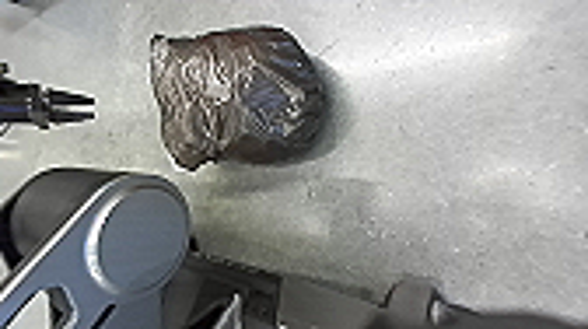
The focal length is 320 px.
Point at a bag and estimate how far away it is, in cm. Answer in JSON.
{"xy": [239, 99], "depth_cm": 52.6}
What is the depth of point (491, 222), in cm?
48.4
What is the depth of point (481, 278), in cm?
48.5
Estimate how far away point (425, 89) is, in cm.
54.8
